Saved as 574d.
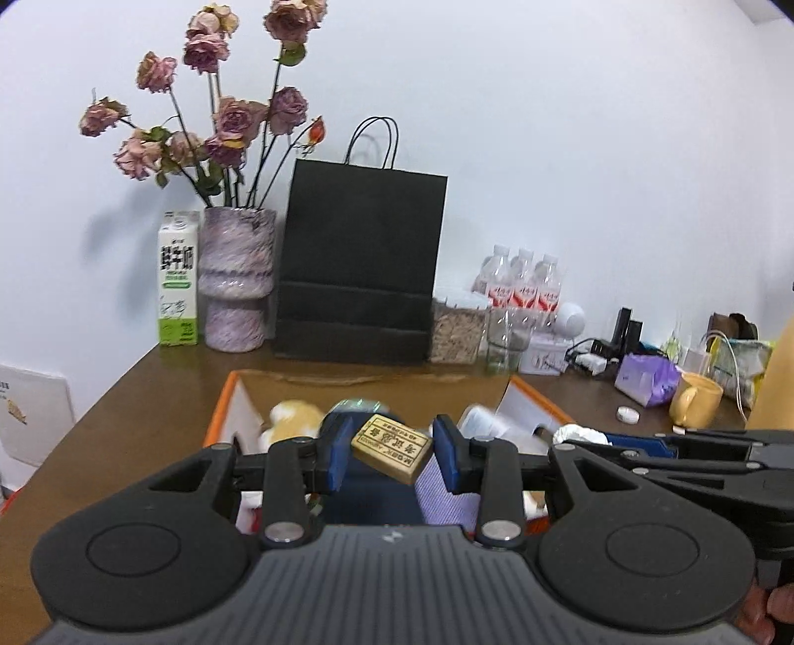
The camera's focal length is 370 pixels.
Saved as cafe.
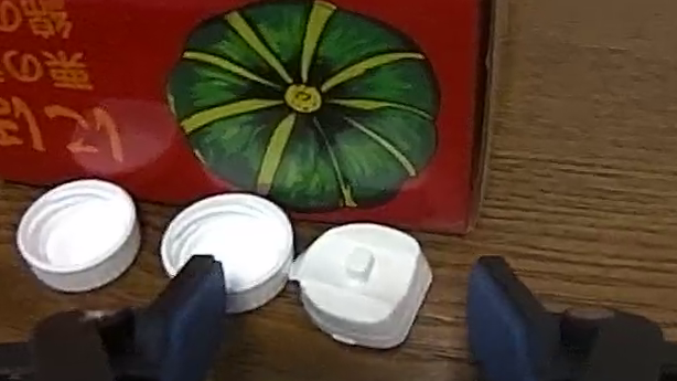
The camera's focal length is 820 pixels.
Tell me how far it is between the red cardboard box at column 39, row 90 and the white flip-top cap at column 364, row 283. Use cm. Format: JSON {"value_cm": 8.8}
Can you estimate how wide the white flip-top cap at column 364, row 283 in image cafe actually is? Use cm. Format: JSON {"value_cm": 2.9}
